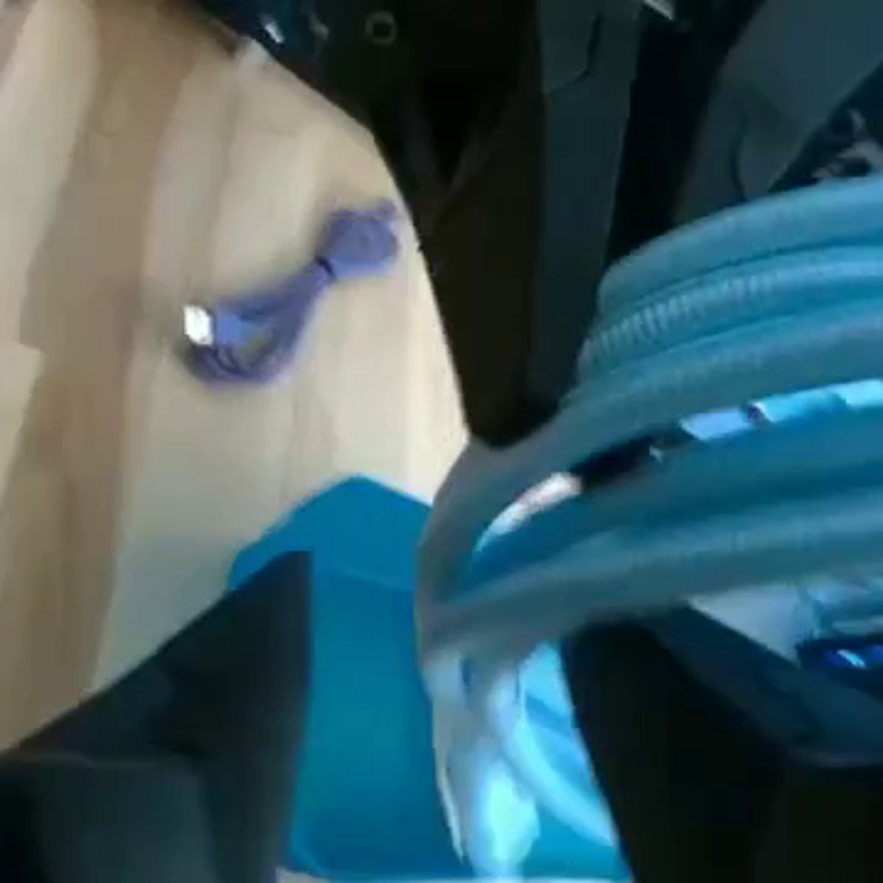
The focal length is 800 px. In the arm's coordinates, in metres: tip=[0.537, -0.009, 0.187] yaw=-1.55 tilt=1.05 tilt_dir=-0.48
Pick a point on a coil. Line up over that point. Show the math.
Coil: at (773, 370)
Spot straight below the gripper: (448, 579)
Error right in the picture ≈ -0.012 m (measured in the arm's xy plane; from this camera angle, the point appears right of the landing spot)
Error up in the picture ≈ 0.001 m
Picture right, in the arm's axes = (cos(yaw), sin(yaw)) = (cos(-1.55), sin(-1.55)) = (0.021, -1.000)
Picture up, in the arm's axes = (-sin(yaw), cos(yaw)) = (1.000, 0.021)
Move = error right × picture right + error up × picture up = -0.012 × (0.021, -1.000) + 0.001 × (1.000, 0.021) = (0.001, 0.012) m
Goal = tip + move = (0.537, -0.009) + (0.001, 0.012) = (0.538, 0.003) m
Length of the move = √(0.001² + 0.012²) = 0.012 m
Lined up before the move (within 0.02 m)? 0.012 < 0.02, so yes
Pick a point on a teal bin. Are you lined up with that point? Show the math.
Teal bin: at (343, 554)
Spot straight below the gripper: (448, 579)
Error right in the picture ≈ 0.094 m (measured in the arm's xy plane; from this camera angle, the point appears left of the landing spot)
Error up in the picture ≈ 0.070 m
Picture right, in the arm's axes = (cos(yaw), sin(yaw)) = (cos(-1.55), sin(-1.55)) = (0.021, -1.000)
Picture up, in the arm's axes = (-sin(yaw), cos(yaw)) = (1.000, 0.021)
Move = error right × picture right + error up × picture up = 0.094 × (0.021, -1.000) + 0.070 × (1.000, 0.021) = (0.072, -0.093) m
Goal = tip + move = (0.537, -0.009) + (0.072, -0.093) = (0.609, -0.102) m
Length of the move = √(0.072² + (-0.093)²) = 0.118 m
Lined up (within 0.02 m)? 0.118 ≥ 0.02, so no
